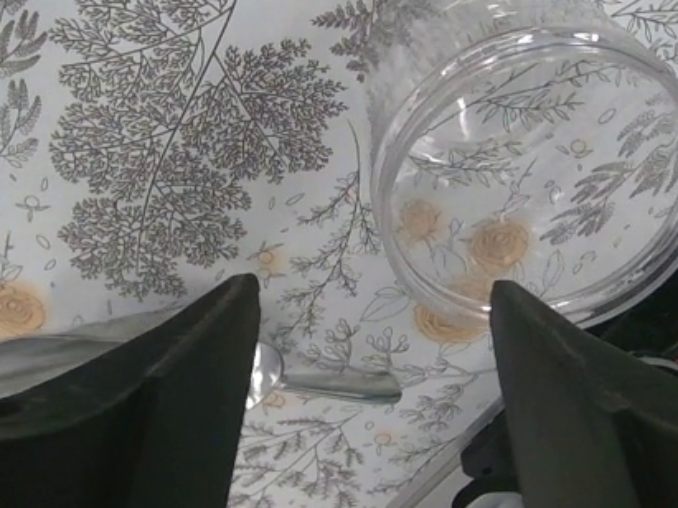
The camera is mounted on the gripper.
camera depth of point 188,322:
11 cm.
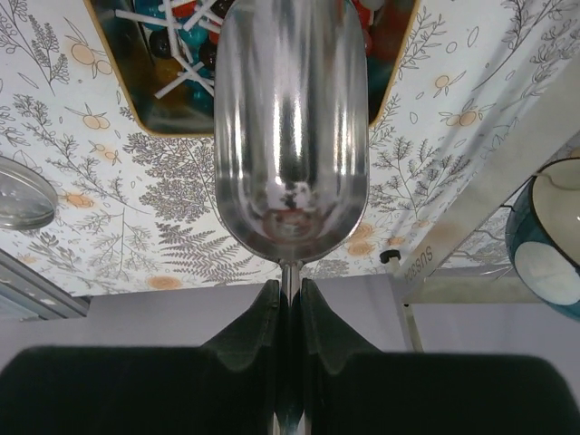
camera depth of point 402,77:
21 cm.
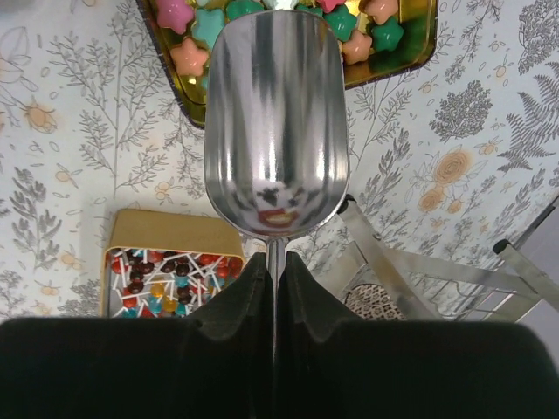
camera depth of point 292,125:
13 cm.
